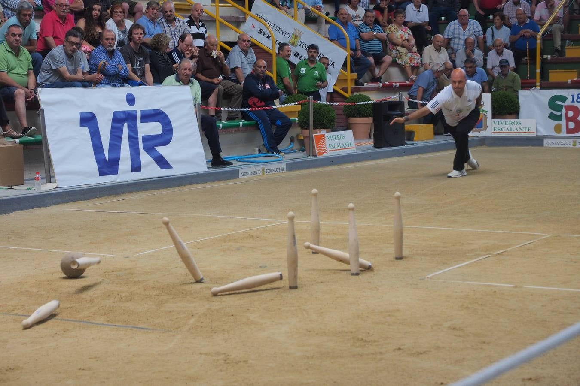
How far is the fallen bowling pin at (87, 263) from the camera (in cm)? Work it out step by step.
Edges: (70, 263), (99, 263)
True span ≈ 25.3 cm
Span in the image = 99 - 70 = 29 px
Focal length ≈ 790 px
Distance from the camera = focal length * true span / span in the image = 790 * 25.3 / 29 = 689.2 cm
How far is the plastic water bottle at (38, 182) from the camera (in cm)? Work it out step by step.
Edges: (37, 171), (38, 191)
True span ≈ 30.3 cm
Span in the image = sqrt((38 - 37)^2 + (191 - 171)^2) = 20 px
Distance from the camera = focal length * true span / span in the image = 790 * 30.3 / 20 = 1196.8 cm
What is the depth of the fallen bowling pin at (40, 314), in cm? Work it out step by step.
Edges: (21, 324), (59, 303)
True span ≈ 31.5 cm
Span in the image = sqrt((59 - 21)^2 + (324 - 303)^2) = 43 px
Distance from the camera = focal length * true span / span in the image = 790 * 31.5 / 43 = 578.7 cm
